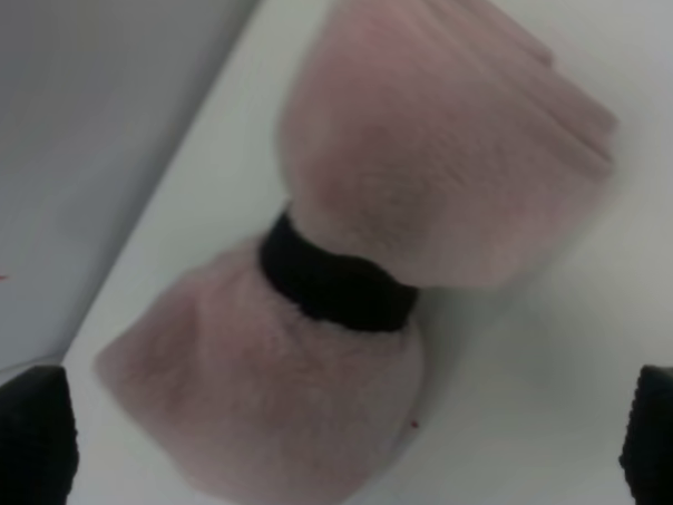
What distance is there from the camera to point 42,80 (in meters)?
0.235

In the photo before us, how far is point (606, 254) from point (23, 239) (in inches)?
8.95

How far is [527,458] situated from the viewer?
0.216 meters

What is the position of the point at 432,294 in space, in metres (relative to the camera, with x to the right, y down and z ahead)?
(0.034, 0.015, 0.235)

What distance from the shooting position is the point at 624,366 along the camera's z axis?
0.198 metres

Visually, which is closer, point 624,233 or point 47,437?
point 47,437

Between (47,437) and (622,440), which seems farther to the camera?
(622,440)

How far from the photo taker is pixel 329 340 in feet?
0.713

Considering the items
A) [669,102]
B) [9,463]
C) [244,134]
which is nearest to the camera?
[9,463]

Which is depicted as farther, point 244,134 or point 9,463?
point 244,134

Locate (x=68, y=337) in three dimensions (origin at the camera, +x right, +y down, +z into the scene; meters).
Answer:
(-0.139, 0.044, 0.352)

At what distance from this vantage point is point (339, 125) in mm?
193

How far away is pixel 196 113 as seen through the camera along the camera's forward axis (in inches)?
11.68

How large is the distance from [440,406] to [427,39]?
12.2 cm

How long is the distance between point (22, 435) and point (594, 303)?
16.0 cm

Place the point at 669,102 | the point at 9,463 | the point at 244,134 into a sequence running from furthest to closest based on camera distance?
the point at 244,134
the point at 669,102
the point at 9,463

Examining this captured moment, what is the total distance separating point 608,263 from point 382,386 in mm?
80

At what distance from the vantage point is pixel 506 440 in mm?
220

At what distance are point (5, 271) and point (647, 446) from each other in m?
0.264

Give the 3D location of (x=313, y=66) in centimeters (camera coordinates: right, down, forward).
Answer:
(-0.7, -5.5, 19.9)

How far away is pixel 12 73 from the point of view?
0.227 m

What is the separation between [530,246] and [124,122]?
170 millimetres

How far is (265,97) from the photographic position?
273 mm
